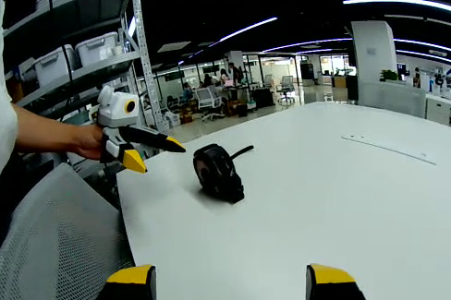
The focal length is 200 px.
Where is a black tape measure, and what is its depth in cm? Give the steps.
Position in the image: (220, 180)
Edge pixels: (214, 196), (224, 149)
Apparent span = sqrt((224 - 214)**2 + (196 - 149)**2) = 48 px
Physical span ~ 8.1 cm
Distance from the camera = focal length * physical span / apparent span = 200 * 8.1 / 48 = 33.8 cm
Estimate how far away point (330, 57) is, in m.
4.61
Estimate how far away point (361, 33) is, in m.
3.05
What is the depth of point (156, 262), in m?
0.23
